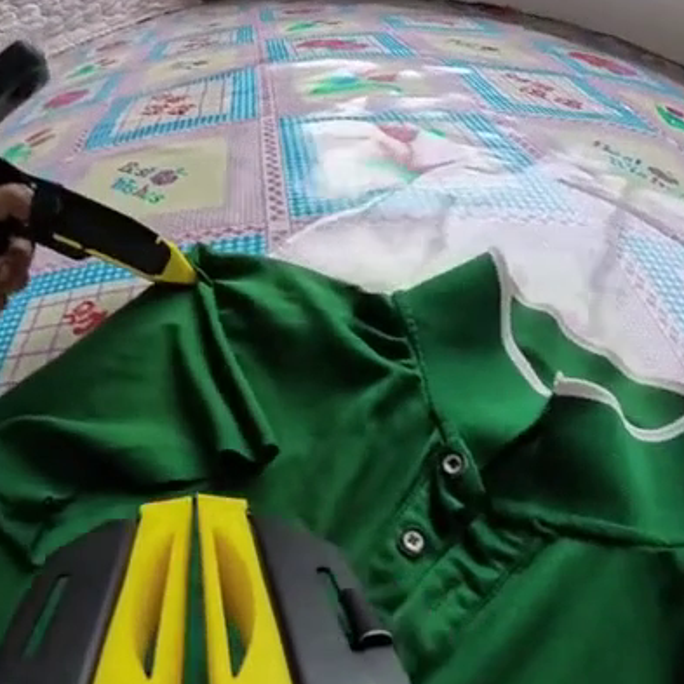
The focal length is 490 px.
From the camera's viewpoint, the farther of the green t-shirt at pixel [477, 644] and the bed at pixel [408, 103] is the bed.
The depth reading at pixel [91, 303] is 345 millimetres.
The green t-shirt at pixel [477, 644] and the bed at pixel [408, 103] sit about 597 millimetres from each other.
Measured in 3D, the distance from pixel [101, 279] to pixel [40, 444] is 178 millimetres.
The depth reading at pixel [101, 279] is 365 millimetres.
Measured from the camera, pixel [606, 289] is 342 millimetres away.
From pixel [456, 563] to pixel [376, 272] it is 206 millimetres.
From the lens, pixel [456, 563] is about 194 millimetres away.
